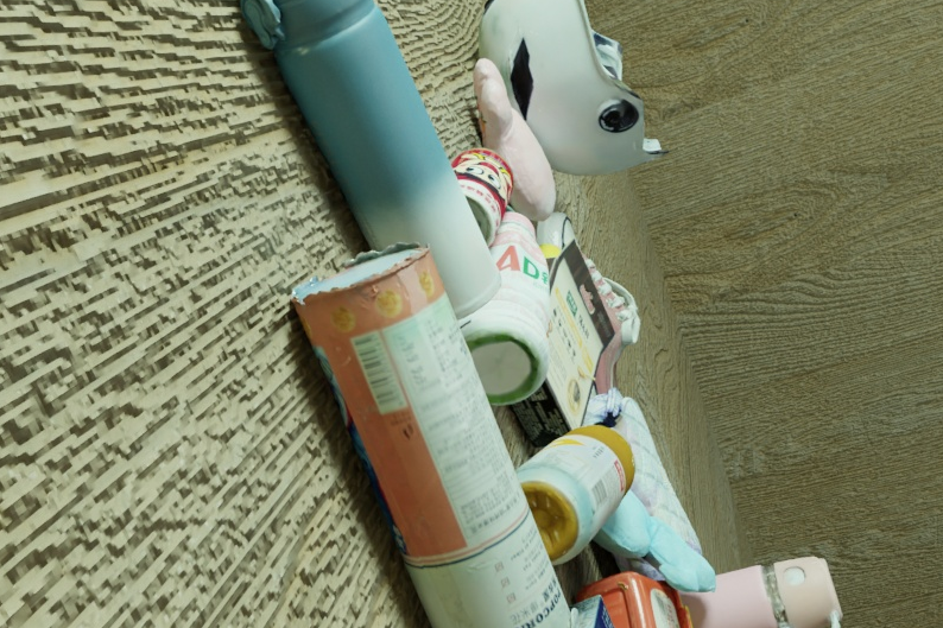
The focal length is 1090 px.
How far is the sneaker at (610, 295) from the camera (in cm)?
113.2
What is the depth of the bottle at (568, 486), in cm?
77.7
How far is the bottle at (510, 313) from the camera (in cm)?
78.0
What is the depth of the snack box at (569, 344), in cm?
87.1
